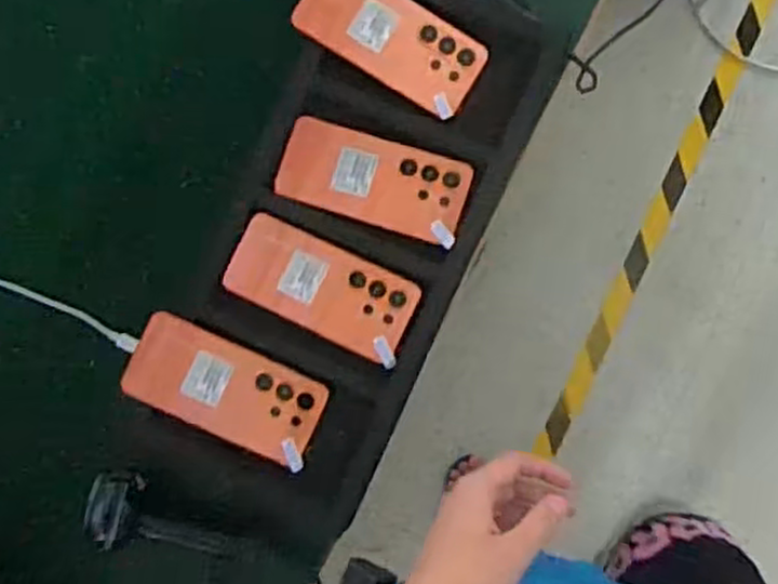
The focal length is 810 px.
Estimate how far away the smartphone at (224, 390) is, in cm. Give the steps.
Opposite edges: (135, 348), (314, 431)
True size across the view ≈ 17.7 cm
Size in pixels = √((314 − 135)² + (431 − 348)²) = 197 px
Depth = focal length × true size ÷ size in pixels = 810 × 17.7 ÷ 197 = 72.8 cm
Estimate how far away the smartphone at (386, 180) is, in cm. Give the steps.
Opposite edges: (284, 153), (464, 208)
True size across the view ≈ 17.2 cm
Size in pixels = √((464 − 284)² + (208 − 153)²) = 188 px
Depth = focal length × true size ÷ size in pixels = 810 × 17.2 ÷ 188 = 74.1 cm
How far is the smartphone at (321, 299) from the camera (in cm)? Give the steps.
Opposite edges: (235, 247), (407, 327)
True size across the view ≈ 17.3 cm
Size in pixels = √((407 − 235)² + (327 − 247)²) = 190 px
Depth = focal length × true size ÷ size in pixels = 810 × 17.3 ÷ 190 = 73.8 cm
